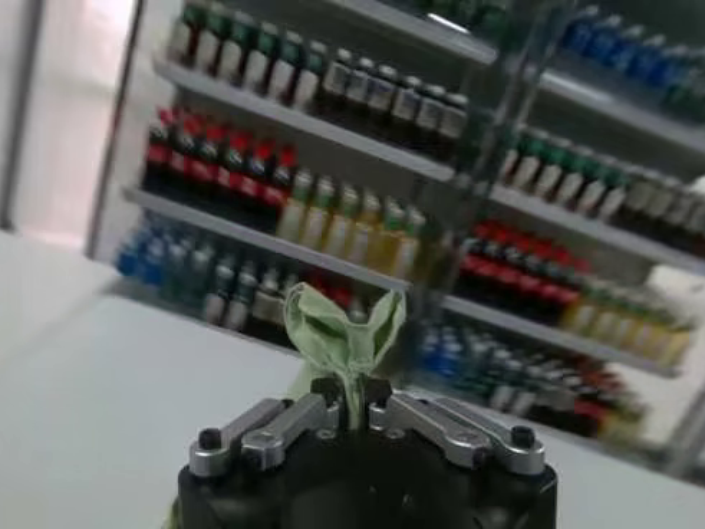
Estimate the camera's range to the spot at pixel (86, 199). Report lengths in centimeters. 205.0 cm
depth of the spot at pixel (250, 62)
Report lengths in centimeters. 130.8 cm
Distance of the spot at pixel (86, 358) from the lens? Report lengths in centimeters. 46.6 cm
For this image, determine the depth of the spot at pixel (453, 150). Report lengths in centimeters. 143.5 cm
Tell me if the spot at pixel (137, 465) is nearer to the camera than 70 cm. yes
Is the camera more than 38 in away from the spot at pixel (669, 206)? yes
